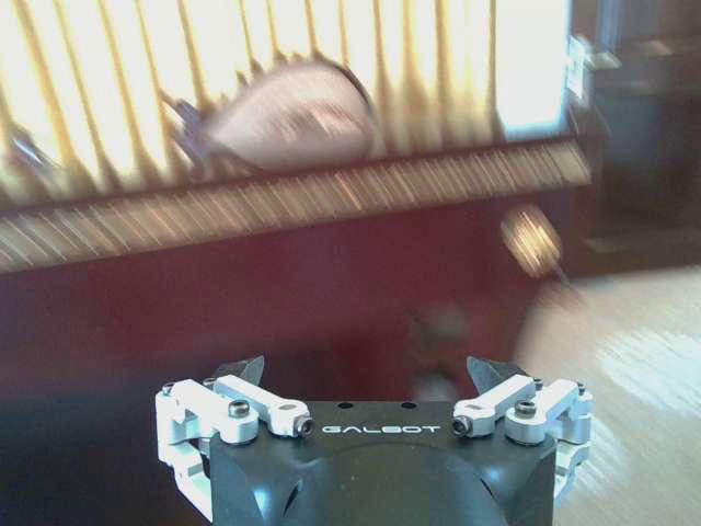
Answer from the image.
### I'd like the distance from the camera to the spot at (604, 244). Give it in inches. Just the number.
69.6

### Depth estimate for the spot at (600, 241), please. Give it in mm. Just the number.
1765

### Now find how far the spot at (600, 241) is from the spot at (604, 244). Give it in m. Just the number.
0.021

